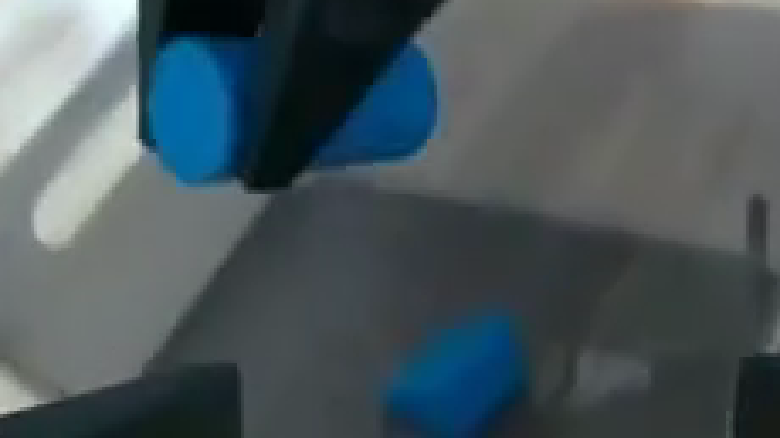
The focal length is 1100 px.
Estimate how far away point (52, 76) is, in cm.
46.9
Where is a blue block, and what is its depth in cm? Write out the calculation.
Pixel: (459, 381)
Endpoints: (415, 430), (516, 329)
Size in pixels = √((516 - 415)² + (430 - 329)²) = 143 px
True size ≈ 3.8 cm
Depth = focal length × true size / size in pixels = 1100 × 3.8 / 143 = 29.2 cm
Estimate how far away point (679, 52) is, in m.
0.381
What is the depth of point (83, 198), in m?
0.313
